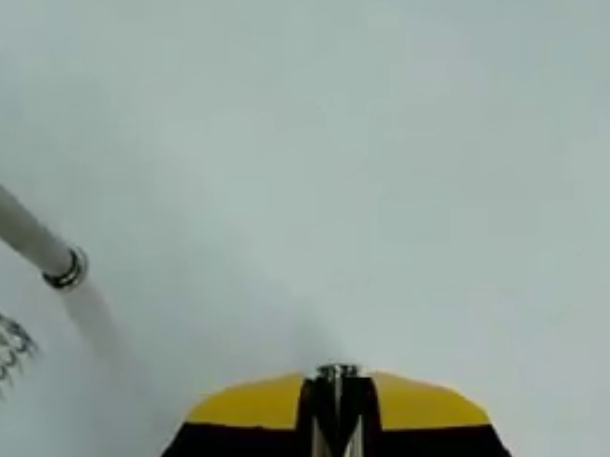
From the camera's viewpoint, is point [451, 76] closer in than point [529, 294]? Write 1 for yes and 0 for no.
0
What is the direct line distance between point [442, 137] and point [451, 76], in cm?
approx. 3 cm
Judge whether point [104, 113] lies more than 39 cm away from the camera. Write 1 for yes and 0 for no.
0
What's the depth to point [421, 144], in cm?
approx. 17 cm
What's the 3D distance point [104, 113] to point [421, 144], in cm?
approx. 12 cm
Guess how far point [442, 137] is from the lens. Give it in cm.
approx. 17 cm
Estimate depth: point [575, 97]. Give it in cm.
approx. 18 cm
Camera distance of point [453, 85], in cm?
approx. 18 cm
